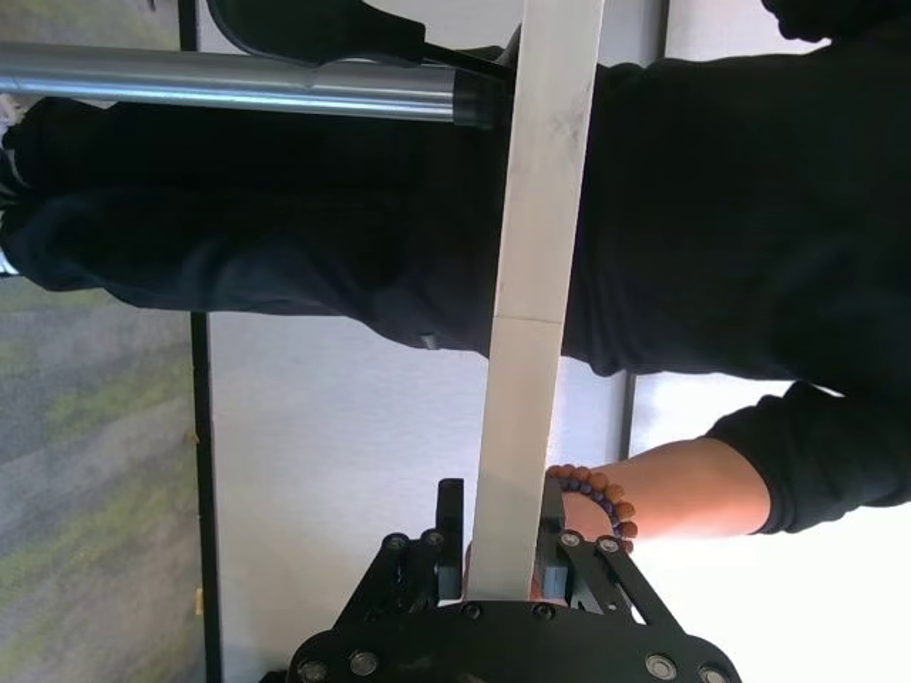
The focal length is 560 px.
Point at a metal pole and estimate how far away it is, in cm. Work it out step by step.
Pixel: (229, 81)
Edge pixels: (225, 108), (228, 54)
Size in the image = √((228 − 225)² + (108 − 54)²) = 54 px
Physical size ≈ 2.7 cm
Distance from the camera = focal length × physical size ÷ size in the image = 560 × 2.7 ÷ 54 = 28.0 cm
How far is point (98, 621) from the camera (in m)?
1.080
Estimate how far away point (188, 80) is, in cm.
29.7
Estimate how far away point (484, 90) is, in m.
0.281
